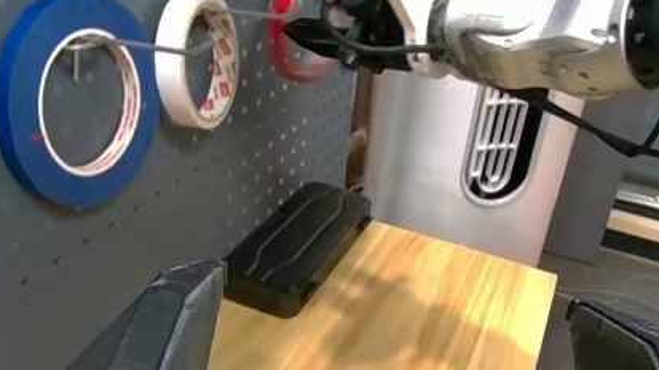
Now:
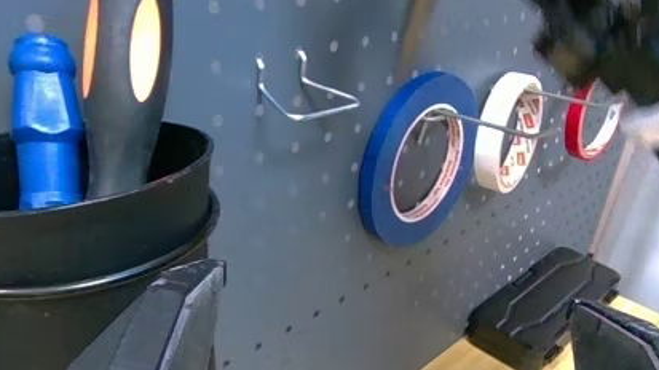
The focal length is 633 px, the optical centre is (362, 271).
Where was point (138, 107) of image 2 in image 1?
out of view
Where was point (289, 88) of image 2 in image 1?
out of view
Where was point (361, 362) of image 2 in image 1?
[72, 346]
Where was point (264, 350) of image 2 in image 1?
out of view
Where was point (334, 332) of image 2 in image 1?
[18, 319]
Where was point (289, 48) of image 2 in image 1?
out of view
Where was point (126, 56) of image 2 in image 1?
out of view
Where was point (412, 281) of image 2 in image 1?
[117, 243]
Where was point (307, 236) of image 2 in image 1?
out of view
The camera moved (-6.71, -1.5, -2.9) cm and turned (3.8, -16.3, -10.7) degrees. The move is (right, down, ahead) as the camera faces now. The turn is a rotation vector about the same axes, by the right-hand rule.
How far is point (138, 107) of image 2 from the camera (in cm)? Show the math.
Same point in image 1: out of view, so can't triangulate
Depth ≈ 18.9 cm
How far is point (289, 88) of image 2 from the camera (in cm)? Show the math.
Same point in image 1: out of view, so can't triangulate
Depth ≈ 29.8 cm
